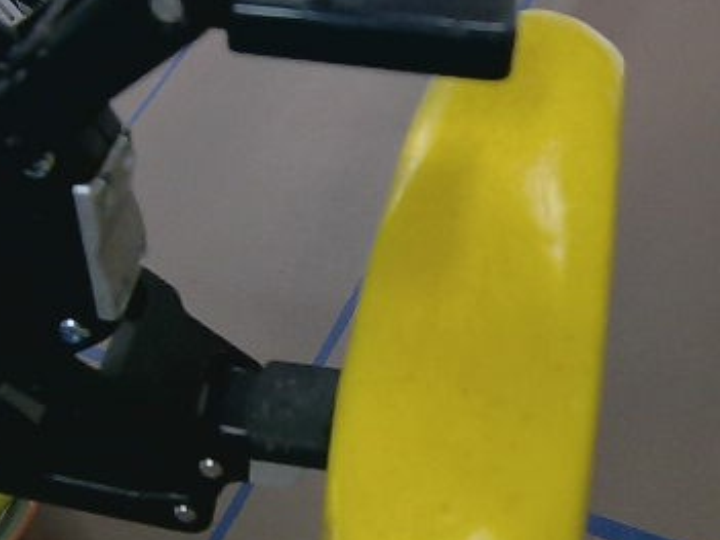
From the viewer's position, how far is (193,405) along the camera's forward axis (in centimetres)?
19.1

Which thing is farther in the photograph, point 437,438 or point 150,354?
point 150,354

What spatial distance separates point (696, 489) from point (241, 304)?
0.355 meters

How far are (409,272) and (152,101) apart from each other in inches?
33.71

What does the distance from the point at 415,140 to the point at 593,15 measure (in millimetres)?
580

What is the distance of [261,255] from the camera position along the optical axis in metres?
0.712

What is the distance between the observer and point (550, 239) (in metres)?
0.140

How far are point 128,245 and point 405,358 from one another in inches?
2.15

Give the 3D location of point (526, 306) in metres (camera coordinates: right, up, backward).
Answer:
(0.024, -0.005, -0.138)

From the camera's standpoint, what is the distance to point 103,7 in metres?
0.125

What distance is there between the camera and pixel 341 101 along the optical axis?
784mm

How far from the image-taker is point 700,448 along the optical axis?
453 millimetres

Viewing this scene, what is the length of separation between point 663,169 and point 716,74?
3.01 inches

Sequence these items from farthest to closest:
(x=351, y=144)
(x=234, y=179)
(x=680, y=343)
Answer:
(x=234, y=179) > (x=351, y=144) > (x=680, y=343)

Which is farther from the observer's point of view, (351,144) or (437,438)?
(351,144)

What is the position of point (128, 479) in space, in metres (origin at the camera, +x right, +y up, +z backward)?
(-0.050, -0.045, -0.200)

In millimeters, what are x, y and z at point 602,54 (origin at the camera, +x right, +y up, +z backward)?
(40, 36, -160)

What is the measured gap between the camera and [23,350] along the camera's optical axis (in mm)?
170

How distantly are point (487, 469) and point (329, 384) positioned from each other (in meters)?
0.071

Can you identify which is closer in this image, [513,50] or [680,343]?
[513,50]

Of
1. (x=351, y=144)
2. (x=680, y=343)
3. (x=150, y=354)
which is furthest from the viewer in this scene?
(x=351, y=144)

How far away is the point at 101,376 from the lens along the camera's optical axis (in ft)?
0.613

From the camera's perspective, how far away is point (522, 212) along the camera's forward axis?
0.141 m
